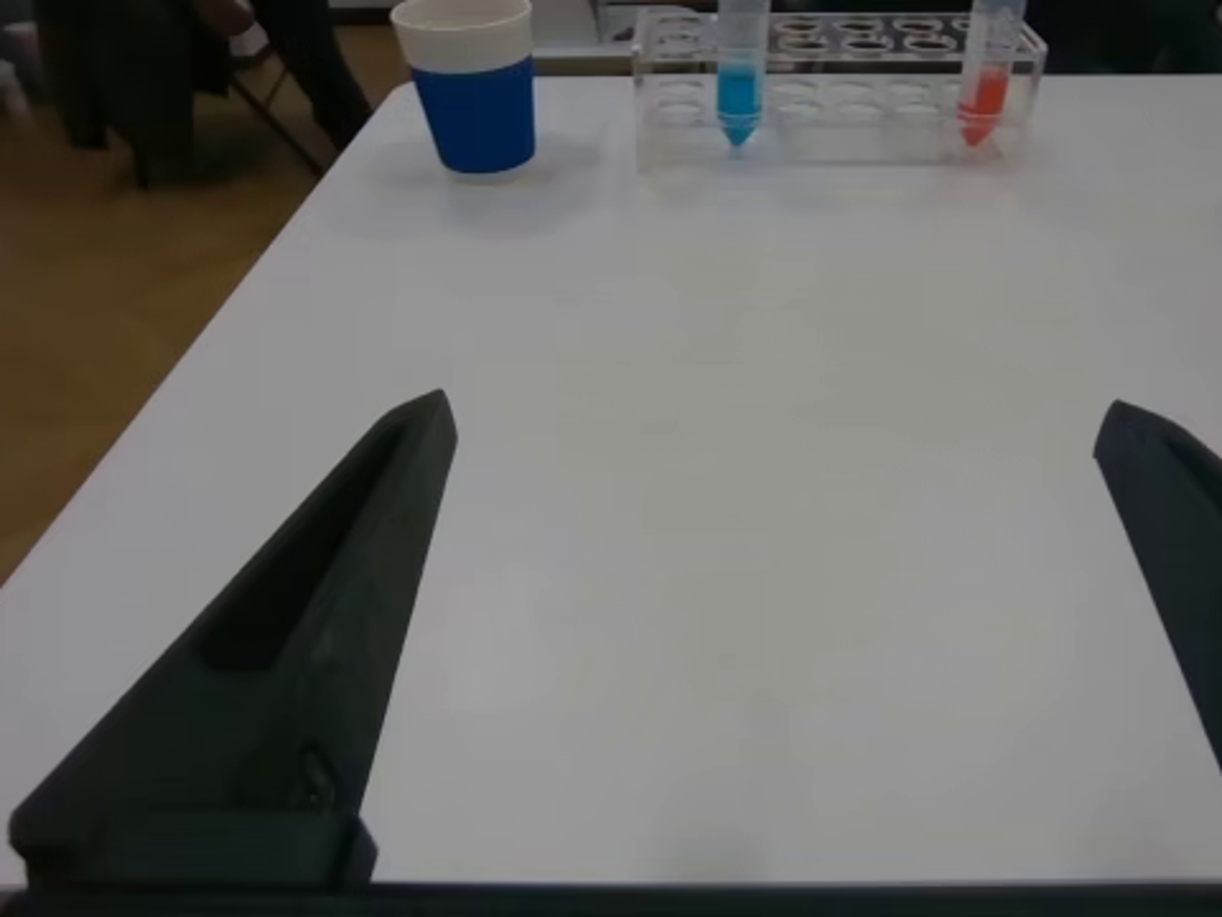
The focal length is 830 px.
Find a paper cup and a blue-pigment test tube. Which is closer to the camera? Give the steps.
Paper cup: at (467, 36), depth ≈ 43.4 cm
Blue-pigment test tube: at (744, 90), depth ≈ 47.8 cm
Depths: 43.4 < 47.8
Closer to the camera: paper cup
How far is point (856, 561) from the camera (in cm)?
29.1
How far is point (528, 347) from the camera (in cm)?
38.0
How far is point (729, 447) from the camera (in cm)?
33.3
